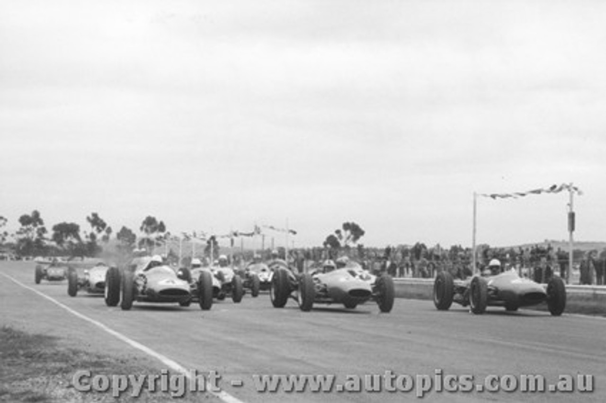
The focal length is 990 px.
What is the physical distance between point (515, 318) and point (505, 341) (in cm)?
809

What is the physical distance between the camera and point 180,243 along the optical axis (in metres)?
76.4

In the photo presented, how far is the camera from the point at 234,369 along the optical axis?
39.4 ft

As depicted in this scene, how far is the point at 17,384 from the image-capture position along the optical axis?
34.5ft

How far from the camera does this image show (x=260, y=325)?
65.7ft

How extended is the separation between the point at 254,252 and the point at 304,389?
189ft

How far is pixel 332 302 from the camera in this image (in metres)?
27.1

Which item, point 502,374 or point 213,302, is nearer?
point 502,374

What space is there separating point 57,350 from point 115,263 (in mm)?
20521

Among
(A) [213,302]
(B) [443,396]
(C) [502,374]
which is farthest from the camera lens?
(A) [213,302]

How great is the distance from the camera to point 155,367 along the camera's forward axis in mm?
12008

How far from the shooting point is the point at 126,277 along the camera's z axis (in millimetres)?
26172

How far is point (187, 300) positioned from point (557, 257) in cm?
1823

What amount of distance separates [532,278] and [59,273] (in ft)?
104

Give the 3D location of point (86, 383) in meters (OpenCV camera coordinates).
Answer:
(-2.26, 1.91, 10.38)

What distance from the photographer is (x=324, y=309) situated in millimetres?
28219

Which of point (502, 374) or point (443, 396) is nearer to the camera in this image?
point (443, 396)

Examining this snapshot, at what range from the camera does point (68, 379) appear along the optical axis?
10719mm

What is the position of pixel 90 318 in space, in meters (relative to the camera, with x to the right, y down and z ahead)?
(-4.84, 2.65, 22.52)

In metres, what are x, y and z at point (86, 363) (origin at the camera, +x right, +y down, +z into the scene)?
(-2.64, 1.98, 12.10)

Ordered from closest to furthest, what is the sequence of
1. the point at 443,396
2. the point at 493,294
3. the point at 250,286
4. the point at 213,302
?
the point at 443,396, the point at 493,294, the point at 213,302, the point at 250,286

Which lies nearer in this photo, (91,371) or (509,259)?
(91,371)

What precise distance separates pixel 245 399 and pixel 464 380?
2835 mm
